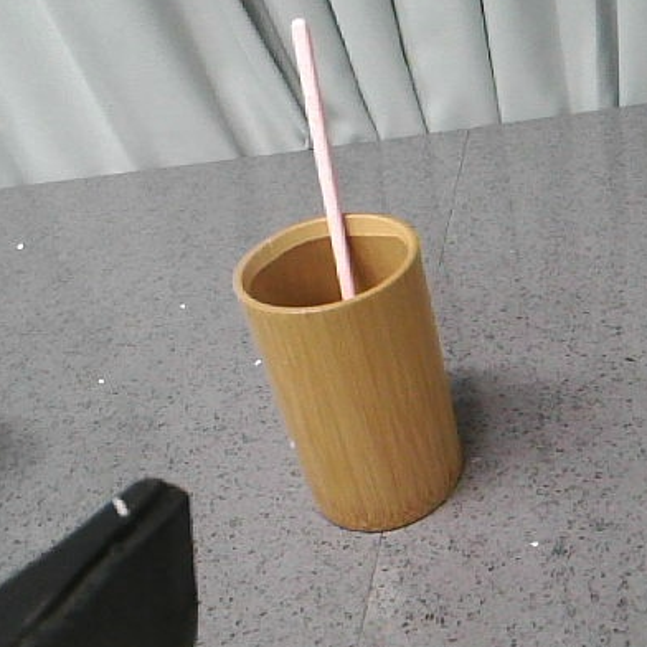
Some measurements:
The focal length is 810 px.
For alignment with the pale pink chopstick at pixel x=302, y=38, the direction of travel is left.
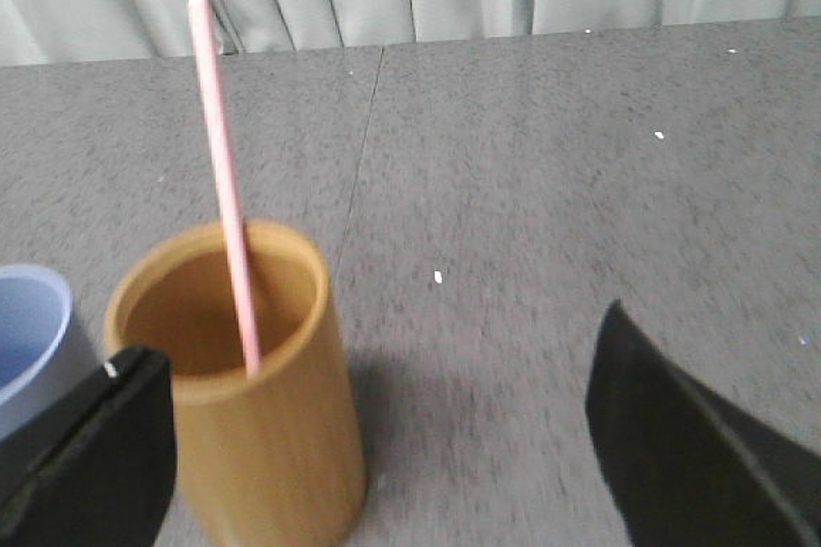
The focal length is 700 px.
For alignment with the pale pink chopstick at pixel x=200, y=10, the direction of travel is left.
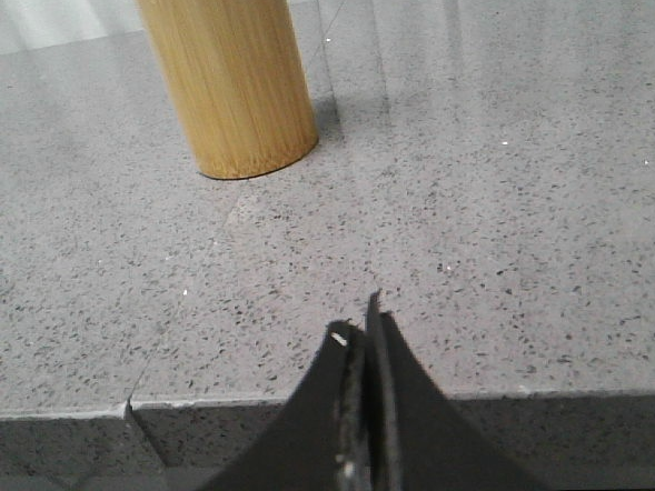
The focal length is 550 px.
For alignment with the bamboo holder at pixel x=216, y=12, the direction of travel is left.
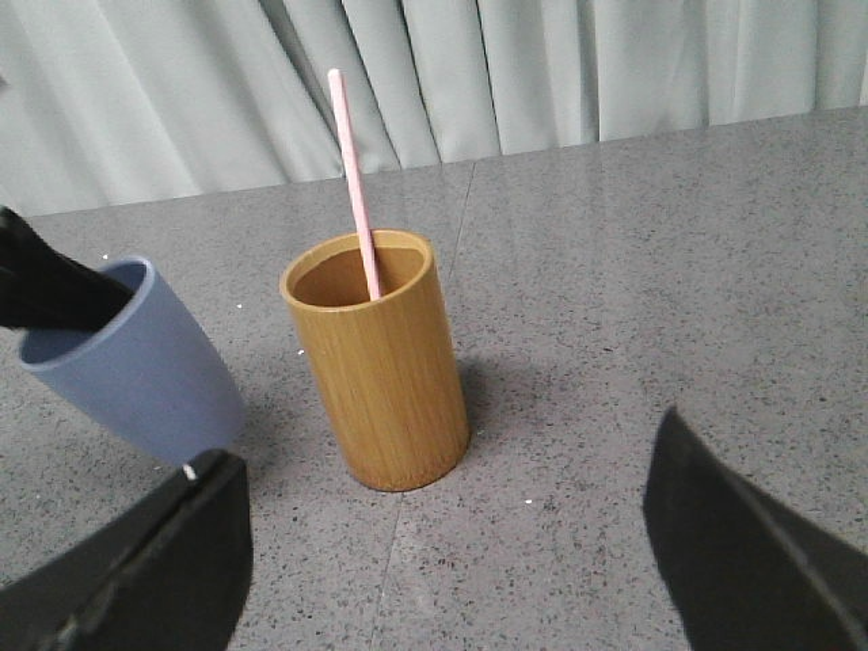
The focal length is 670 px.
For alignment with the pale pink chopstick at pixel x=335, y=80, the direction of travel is left.
